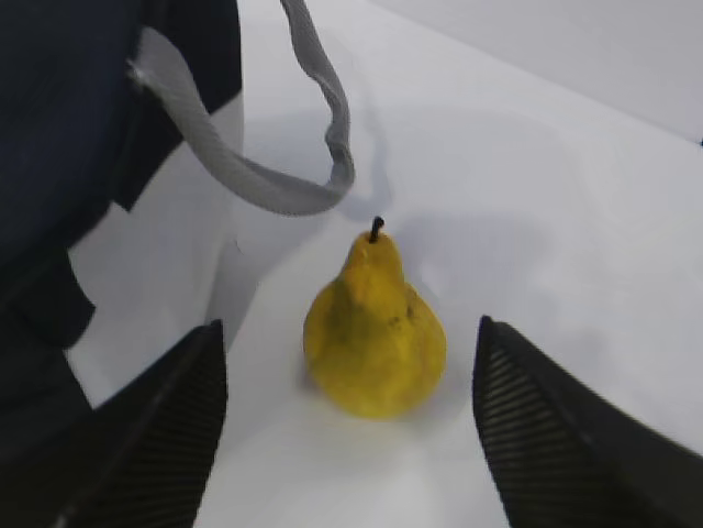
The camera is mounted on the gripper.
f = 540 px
* **the surface at (167, 483) distance from lens (m):** 0.09
* **the grey webbing handle @ (294, 196) distance from lens (m):** 0.20
* **the pear @ (374, 336) distance from lens (m):** 0.24
* **the surface at (358, 270) distance from lens (m):** 0.24
* **the surface at (653, 208) distance from lens (m):** 0.38
* **the surface at (509, 56) distance from lens (m):** 0.49
* **3D distance between the pear @ (374, 336) and the grey webbing handle @ (294, 196) (m):** 0.08
